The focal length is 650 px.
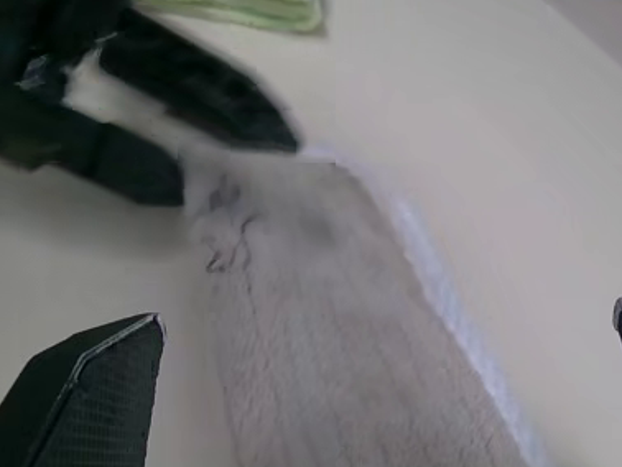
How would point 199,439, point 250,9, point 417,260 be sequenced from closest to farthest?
point 199,439 → point 417,260 → point 250,9

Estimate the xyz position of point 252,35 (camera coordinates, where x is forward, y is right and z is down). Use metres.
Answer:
(0.433, -0.037, -0.127)

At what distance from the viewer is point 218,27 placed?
43.0 centimetres

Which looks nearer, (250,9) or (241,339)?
(241,339)

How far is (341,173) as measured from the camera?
318 millimetres

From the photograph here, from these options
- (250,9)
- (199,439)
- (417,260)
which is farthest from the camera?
(250,9)

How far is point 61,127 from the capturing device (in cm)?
21.1

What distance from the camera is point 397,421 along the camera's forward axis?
0.682ft

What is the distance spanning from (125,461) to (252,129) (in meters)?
0.171

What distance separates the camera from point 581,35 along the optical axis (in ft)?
2.058

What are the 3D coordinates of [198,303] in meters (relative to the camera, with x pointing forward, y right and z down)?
(0.230, -0.040, 0.025)

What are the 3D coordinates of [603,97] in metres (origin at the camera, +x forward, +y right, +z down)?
(0.508, 0.227, -0.105)

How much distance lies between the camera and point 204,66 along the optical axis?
0.781 feet

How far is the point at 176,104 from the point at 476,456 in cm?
16.0

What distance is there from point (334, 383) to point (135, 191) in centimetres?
9.8

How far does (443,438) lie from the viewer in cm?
20.6

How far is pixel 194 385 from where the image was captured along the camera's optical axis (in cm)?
20.6

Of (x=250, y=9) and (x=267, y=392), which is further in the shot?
(x=250, y=9)

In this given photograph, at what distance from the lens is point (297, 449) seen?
19.4 cm

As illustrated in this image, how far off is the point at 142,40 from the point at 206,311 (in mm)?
97

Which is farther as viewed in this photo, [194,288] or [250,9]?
[250,9]

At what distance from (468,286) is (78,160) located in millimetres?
160
